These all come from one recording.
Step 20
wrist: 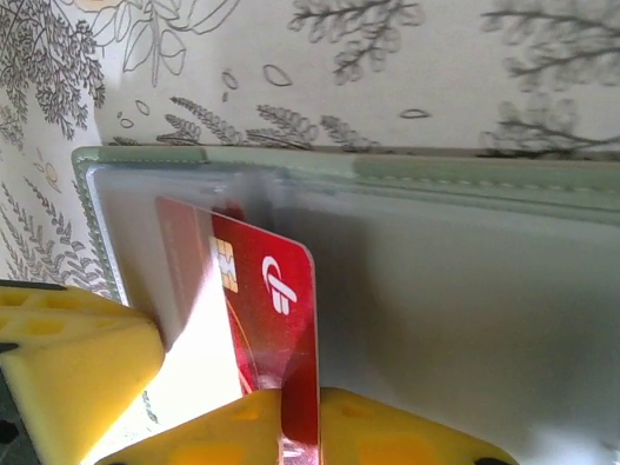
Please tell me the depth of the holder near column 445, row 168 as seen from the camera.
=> About 7.4 cm.
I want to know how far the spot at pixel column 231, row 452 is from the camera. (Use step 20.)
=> About 6.9 cm.
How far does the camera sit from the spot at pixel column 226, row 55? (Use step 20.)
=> About 9.5 cm.
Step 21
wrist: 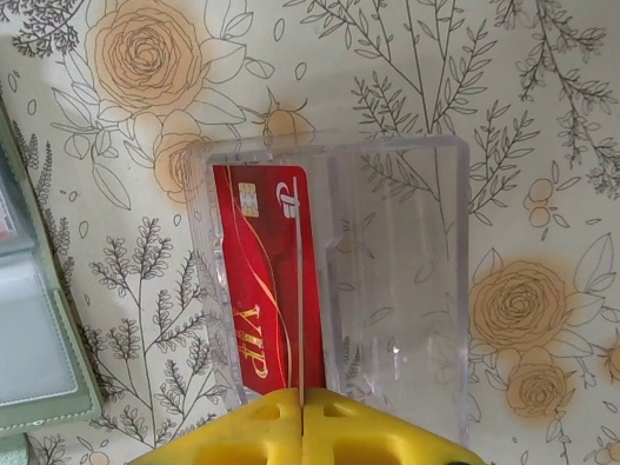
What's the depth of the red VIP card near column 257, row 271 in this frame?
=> About 15.0 cm.
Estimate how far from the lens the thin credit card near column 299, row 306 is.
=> About 13.9 cm.
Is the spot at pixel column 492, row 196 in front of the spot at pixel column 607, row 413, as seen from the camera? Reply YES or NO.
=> YES.
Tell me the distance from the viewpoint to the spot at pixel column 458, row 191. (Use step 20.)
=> About 7.5 cm.
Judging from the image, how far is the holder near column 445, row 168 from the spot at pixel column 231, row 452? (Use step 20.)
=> About 5.6 cm.
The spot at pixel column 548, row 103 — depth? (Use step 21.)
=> About 17.0 cm.
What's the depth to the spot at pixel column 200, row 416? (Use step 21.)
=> About 19.8 cm.
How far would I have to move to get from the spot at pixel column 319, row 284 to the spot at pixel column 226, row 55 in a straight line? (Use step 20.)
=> About 5.1 cm.
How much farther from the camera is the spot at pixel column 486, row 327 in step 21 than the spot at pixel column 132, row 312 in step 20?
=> 6.1 cm.
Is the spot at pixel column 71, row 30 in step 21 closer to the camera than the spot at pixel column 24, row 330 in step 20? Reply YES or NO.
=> NO.
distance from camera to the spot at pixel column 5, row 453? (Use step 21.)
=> About 19.6 cm.
